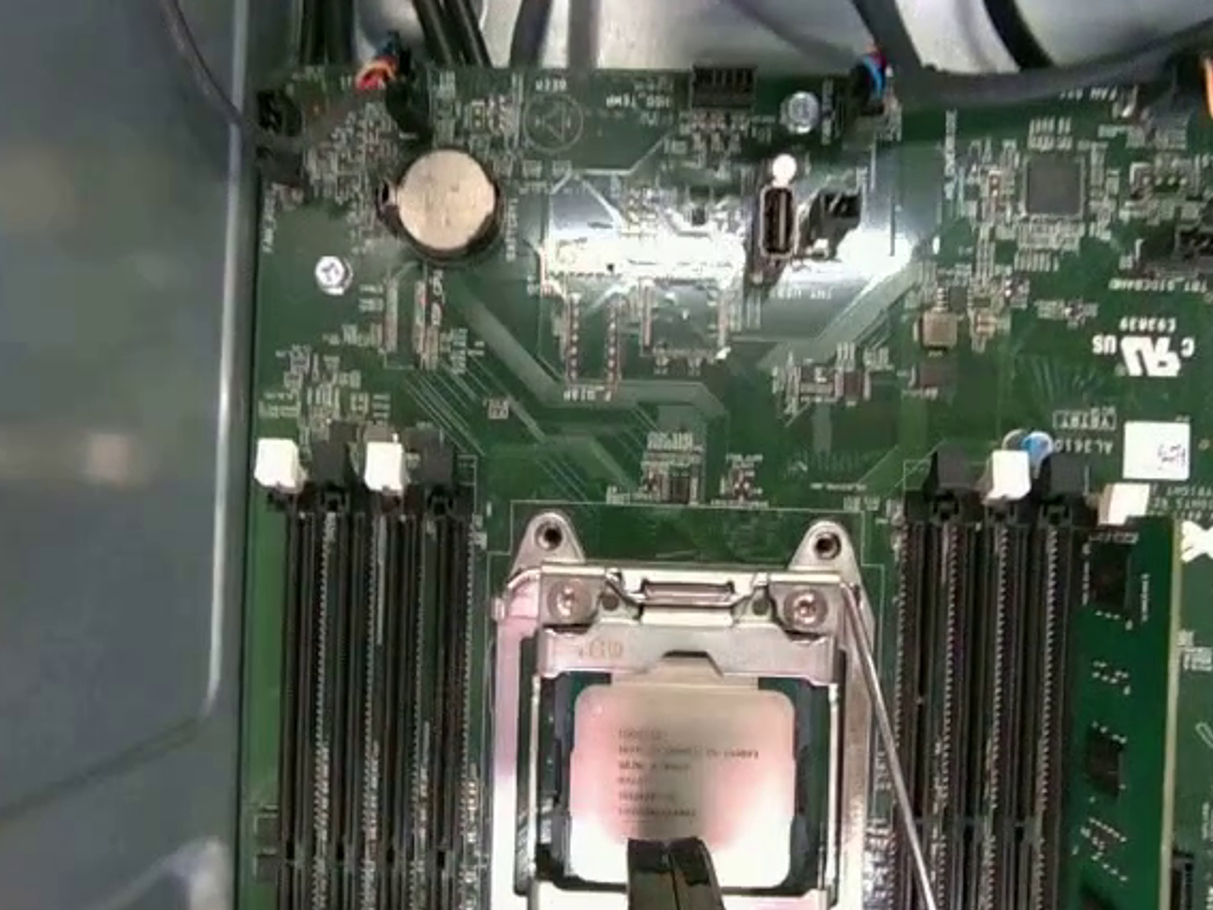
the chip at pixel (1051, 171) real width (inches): 0.4
